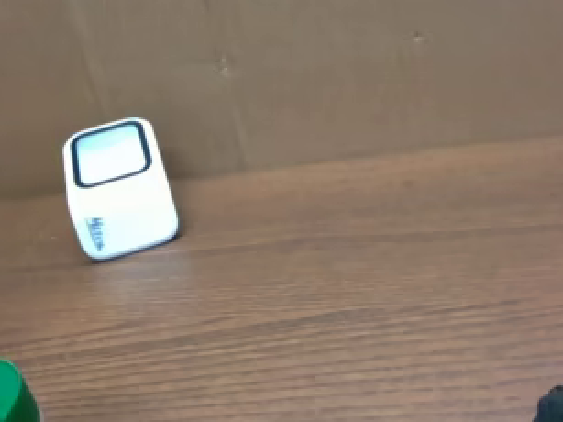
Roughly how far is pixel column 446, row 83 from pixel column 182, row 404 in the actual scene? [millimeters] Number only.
392
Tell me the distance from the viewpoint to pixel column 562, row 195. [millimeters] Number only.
490
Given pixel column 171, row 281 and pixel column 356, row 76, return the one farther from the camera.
pixel column 356, row 76
